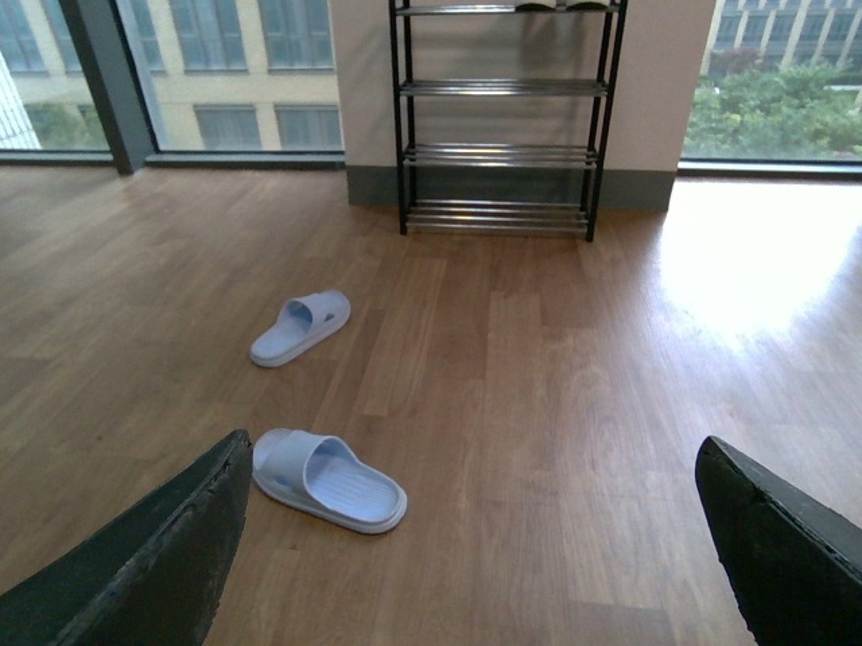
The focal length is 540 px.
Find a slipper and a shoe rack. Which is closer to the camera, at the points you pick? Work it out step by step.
Slipper: at (303, 470), depth ≈ 69.0 cm
Shoe rack: at (573, 214), depth ≈ 157.4 cm
Depths: 69.0 < 157.4
Answer: slipper
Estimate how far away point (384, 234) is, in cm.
146.4
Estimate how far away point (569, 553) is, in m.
0.65
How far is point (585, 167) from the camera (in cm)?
147.4
